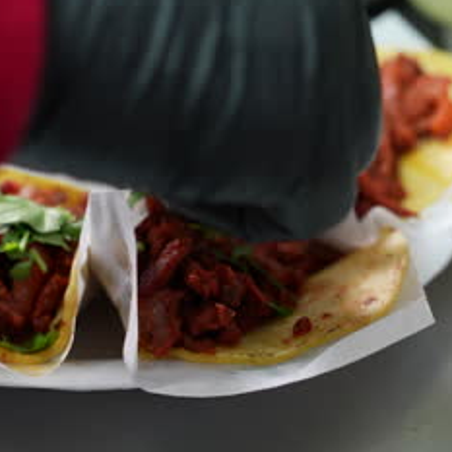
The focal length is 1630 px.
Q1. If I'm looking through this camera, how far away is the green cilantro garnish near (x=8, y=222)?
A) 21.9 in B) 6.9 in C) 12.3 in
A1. A

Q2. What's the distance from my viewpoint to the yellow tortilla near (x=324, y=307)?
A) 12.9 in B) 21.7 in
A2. B

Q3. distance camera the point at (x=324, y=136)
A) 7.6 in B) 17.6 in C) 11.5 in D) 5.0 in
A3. B

